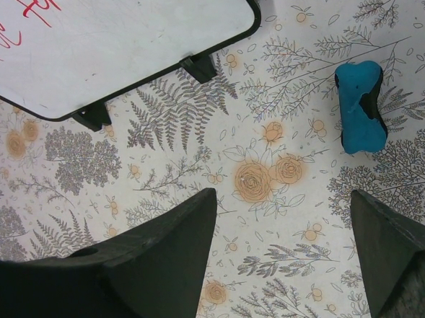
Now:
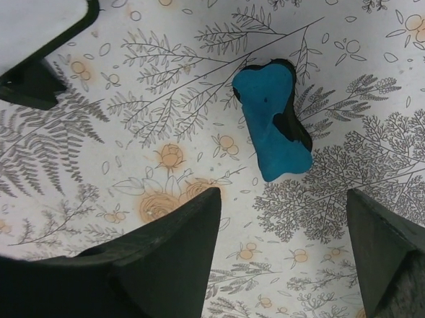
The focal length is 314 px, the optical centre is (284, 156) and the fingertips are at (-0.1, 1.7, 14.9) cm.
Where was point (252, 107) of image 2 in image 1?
[346, 90]
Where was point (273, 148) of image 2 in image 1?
[356, 125]
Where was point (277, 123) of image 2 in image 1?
[362, 103]
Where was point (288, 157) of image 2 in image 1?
[366, 136]
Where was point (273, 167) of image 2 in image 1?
[352, 142]
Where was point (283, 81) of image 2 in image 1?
[373, 73]
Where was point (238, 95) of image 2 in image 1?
[337, 81]
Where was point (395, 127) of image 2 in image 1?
out of view
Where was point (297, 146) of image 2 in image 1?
[375, 125]
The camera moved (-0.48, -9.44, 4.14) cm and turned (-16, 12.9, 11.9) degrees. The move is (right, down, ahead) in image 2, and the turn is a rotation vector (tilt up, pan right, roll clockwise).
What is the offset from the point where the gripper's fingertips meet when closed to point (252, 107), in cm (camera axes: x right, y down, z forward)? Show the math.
Match in image 1: (346, 90)
Lens distortion: small
Corrected for the turn = (346, 90) rotated by (16, -12.9, -11.9) degrees = (251, -13)
Parallax in y = -13 - 107 = -120 px
Pixels from centre = -13 - 156 = -169 px
Depth = (focal length * move down - pixels from centre * move ahead) / parallax = (314 * (-9.44) - (-169) * 4.14) / (-120) = (-2964.16 - (-699.66)) / (-120) = -2264.5 / (-120) = 18.9 cm
Right of the camera = (x - centre x) * depth / focal length = (252 - 284) * 18.9 / 314 = -1.9 cm
Down from the camera = (y - centre y) * depth / focal length = (107 - 156) * 18.9 / 314 = -2.9 cm
From the fingertips = (right, down, depth) - fingertips = (-1.9, -2.9, 18.9) - (-0.1, 1.7, 14.9) = (-1.8, -4.6, 4.0) cm
Would the fingertips close on that exact spot? no
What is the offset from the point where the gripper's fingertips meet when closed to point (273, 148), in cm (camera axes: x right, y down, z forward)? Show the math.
Match in image 1: (356, 125)
Lens distortion: small
Corrected for the turn = (356, 125) rotated by (16, -12.9, -11.9) degrees = (269, 26)
Parallax in y = 26 - 148 = -122 px
Pixels from centre = 26 - 156 = -130 px
Depth = (focal length * move down - pixels from centre * move ahead) / parallax = (314 * (-9.44) - (-130) * 4.14) / (-122) = (-2964.16 - (-538.2)) / (-122) = -2425.96 / (-122) = 19.9 cm
Right of the camera = (x - centre x) * depth / focal length = (273 - 284) * 19.9 / 314 = -0.7 cm
Down from the camera = (y - centre y) * depth / focal length = (148 - 156) * 19.9 / 314 = -0.5 cm
From the fingertips = (right, down, depth) - fingertips = (-0.7, -0.5, 19.9) - (-0.1, 1.7, 14.9) = (-0.6, -2.2, 5.0) cm
Would the fingertips close on that exact spot? no
